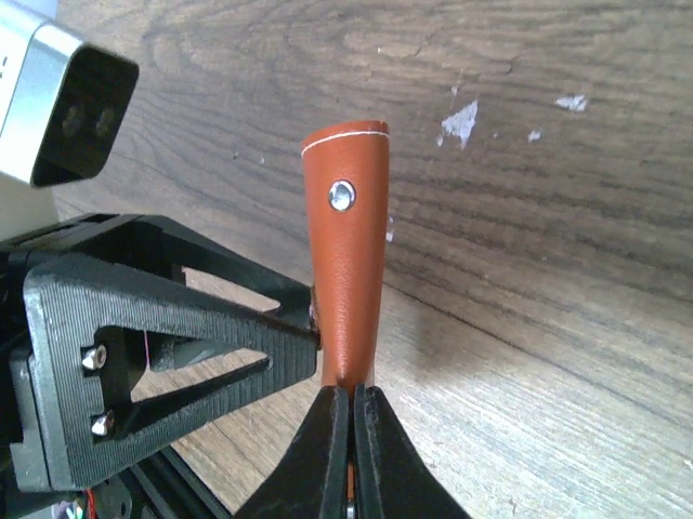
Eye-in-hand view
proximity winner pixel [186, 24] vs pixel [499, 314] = Pixel [499, 314]
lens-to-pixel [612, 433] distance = 14 cm
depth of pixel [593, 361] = 15 cm
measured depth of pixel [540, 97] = 16 cm
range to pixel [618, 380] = 14 cm
